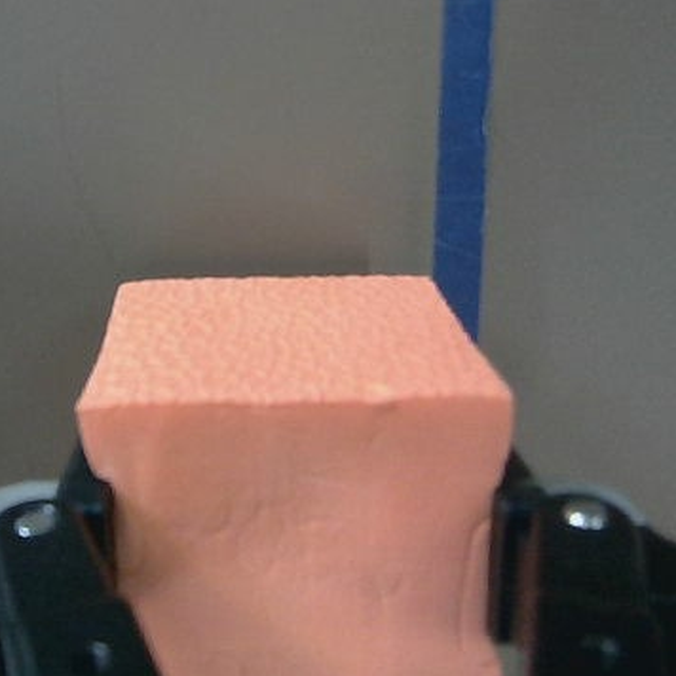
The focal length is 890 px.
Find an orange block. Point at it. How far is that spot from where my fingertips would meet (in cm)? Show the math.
Where the fingertips would meet: pixel (284, 438), depth ≈ 15.9 cm
Orange block: pixel (295, 435), depth ≈ 12.3 cm
Ahead = object depth - fingertip depth = 12.3 - 15.9 = -3.6 cm
Right of the fingertips ≈ -0.1 cm
Down from the fingertips ≈ -0.9 cm
Total distance = √(ahead² + right² + down²) = √((-3.6)² + (-0.1)² + (-0.9)²) = 3.7 cm
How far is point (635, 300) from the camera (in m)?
0.182
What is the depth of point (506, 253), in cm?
18.1
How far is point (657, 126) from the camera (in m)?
0.175
